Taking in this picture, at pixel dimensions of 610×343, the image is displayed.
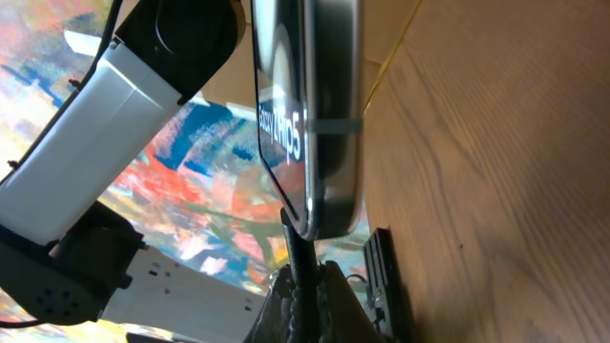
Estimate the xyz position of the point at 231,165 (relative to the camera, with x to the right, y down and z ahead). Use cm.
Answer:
(-22.2, -1.7, 97.7)

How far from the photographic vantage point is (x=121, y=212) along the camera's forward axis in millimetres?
1127

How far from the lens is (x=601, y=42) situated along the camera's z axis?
0.888 ft

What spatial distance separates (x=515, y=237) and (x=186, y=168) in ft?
2.902

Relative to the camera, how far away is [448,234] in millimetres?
399

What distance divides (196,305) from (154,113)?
0.679 feet

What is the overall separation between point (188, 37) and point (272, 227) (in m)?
1.005

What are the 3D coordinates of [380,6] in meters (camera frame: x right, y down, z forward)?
(0.153, -0.334, 0.654)

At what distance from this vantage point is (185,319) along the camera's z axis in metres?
0.316

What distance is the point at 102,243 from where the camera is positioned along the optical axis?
301mm

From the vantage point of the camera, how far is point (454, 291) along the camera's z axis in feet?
1.201

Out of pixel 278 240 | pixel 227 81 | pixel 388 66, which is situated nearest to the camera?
pixel 388 66

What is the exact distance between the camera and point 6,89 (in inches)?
30.98

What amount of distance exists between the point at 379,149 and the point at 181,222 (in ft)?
2.613

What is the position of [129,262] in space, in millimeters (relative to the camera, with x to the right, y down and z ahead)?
(-171, 88, 313)

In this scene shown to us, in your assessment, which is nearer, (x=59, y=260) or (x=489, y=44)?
(x=59, y=260)

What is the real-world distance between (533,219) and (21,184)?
0.418 metres

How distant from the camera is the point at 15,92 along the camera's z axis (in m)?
0.791

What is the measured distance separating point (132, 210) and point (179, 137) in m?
0.389

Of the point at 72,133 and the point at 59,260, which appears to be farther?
the point at 59,260

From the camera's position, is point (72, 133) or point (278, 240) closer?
point (72, 133)

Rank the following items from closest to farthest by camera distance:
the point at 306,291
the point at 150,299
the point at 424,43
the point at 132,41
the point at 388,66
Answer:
the point at 306,291, the point at 132,41, the point at 150,299, the point at 424,43, the point at 388,66

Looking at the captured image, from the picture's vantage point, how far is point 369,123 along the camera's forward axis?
2.496ft
